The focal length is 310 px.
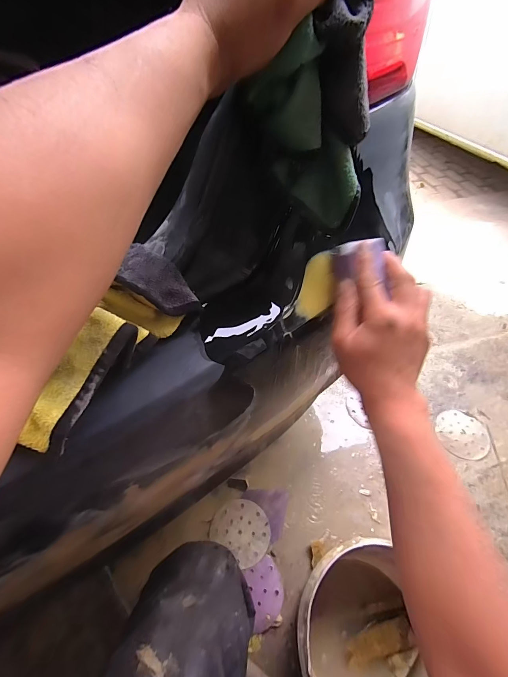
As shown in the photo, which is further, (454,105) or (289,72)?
(454,105)

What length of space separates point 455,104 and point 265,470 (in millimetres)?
1893

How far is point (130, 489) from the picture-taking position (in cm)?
32.2

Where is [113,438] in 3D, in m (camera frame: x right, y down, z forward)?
(-0.120, 0.086, 0.269)

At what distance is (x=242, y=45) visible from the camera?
22.4cm

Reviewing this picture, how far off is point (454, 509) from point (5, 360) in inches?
13.47

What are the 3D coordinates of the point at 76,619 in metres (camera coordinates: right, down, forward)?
(-0.392, 0.620, 0.688)

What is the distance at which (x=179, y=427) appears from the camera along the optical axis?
12.33 inches

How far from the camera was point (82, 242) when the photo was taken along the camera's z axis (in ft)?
0.46

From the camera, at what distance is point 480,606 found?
244 millimetres

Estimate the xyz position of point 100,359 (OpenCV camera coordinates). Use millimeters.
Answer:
(-117, 16, 239)

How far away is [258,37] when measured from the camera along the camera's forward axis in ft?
0.74

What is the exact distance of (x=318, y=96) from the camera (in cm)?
27.9

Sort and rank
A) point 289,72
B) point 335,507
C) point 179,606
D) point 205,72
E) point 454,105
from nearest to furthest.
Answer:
point 205,72 < point 289,72 < point 179,606 < point 335,507 < point 454,105

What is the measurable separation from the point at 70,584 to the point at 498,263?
1.91 metres

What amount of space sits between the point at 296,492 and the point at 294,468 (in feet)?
0.20

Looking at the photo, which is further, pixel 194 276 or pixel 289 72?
pixel 194 276

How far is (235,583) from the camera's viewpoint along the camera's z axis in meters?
0.51

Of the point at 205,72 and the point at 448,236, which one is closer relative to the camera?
the point at 205,72

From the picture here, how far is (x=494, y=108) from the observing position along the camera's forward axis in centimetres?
140.3

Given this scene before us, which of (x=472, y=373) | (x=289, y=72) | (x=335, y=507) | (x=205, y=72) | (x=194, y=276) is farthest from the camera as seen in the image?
(x=472, y=373)

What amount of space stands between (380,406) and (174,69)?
32.4 centimetres

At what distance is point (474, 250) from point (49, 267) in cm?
182.8
